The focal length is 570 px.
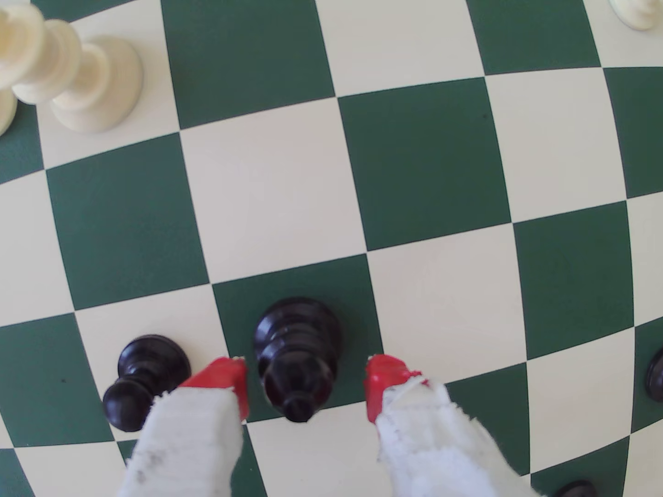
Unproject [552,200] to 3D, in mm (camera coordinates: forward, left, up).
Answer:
(133, -56, 12)

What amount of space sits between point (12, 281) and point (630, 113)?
0.564ft

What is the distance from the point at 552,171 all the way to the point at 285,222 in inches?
2.65

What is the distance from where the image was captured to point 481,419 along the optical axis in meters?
0.139

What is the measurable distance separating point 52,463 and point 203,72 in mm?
114

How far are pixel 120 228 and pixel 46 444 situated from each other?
0.221ft

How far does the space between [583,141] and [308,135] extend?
0.071 m

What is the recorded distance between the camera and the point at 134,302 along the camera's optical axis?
0.130 m

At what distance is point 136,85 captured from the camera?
121 mm

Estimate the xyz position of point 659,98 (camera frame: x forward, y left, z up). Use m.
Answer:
(0.132, -0.096, 0.044)

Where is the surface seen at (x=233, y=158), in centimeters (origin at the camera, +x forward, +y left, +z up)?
(12.7, 2.2, 2.1)

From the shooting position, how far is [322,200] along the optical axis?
13.0 centimetres

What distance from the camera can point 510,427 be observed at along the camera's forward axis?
14.0 centimetres

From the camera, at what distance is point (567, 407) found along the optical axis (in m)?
0.141

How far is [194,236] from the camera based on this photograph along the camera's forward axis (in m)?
0.129

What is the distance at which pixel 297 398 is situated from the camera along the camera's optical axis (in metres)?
0.109

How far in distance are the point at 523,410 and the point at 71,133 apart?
137 millimetres

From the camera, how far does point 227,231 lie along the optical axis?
0.129 meters
